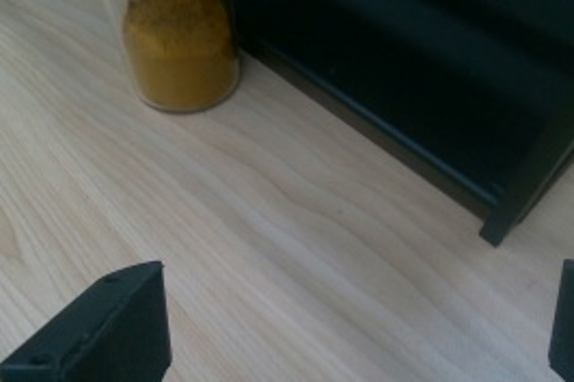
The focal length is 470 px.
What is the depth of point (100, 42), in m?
0.278
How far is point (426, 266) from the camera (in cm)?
20.7
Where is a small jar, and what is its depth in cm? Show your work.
Position in the image: (173, 24)
Endpoints: (126, 51), (238, 51)
Size in pixels = 238 − 126 = 112 px
Real size ≈ 5.5 cm
Distance from the camera = focal length × real size / size in pixels = 470 × 5.5 / 112 = 23.1 cm
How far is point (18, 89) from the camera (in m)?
0.256
